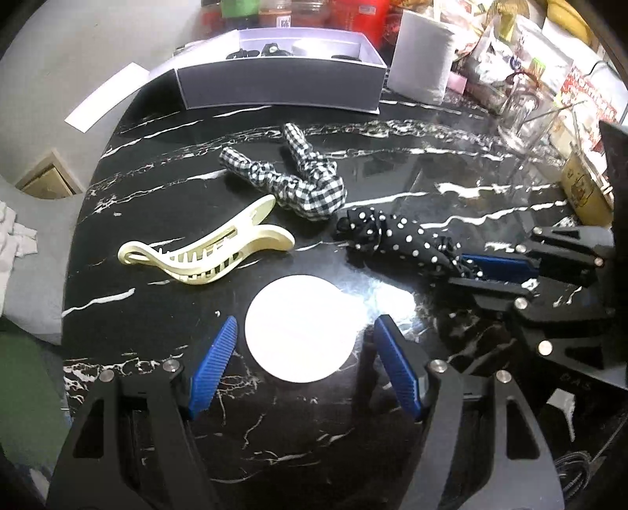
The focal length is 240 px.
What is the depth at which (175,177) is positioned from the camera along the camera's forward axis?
0.571 feet

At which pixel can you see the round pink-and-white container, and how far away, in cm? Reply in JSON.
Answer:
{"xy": [300, 327], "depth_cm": 10.3}

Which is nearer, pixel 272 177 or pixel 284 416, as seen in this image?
pixel 284 416

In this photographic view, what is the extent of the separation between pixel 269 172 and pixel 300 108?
5.10 inches

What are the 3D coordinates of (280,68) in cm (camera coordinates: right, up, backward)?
(-2.5, 18.2, -18.8)

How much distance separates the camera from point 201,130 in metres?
0.205

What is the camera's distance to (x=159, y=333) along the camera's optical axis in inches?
4.63

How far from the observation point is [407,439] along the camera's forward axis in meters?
0.094

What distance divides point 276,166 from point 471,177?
7.51 inches

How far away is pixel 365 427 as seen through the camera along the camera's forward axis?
0.100 meters

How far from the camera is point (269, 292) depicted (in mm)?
111

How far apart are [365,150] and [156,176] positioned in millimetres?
186

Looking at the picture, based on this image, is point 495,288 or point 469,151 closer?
point 495,288

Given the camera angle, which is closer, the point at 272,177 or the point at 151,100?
the point at 272,177

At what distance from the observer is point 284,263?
0.142 m

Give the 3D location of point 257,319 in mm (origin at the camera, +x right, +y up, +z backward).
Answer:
(-22, -31, -104)

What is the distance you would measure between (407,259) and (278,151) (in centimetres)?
13.4

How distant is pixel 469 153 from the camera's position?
0.700ft
